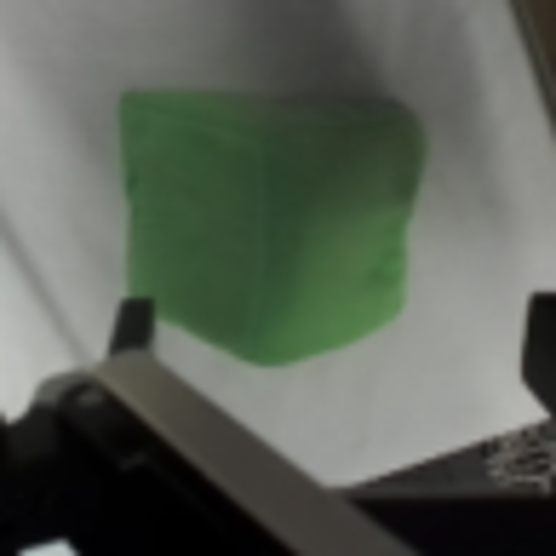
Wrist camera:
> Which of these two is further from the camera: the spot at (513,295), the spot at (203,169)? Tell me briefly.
The spot at (513,295) is deeper.
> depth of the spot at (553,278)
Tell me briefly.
0.267 m from the camera.
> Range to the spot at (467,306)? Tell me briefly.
Estimated at 0.270 m.
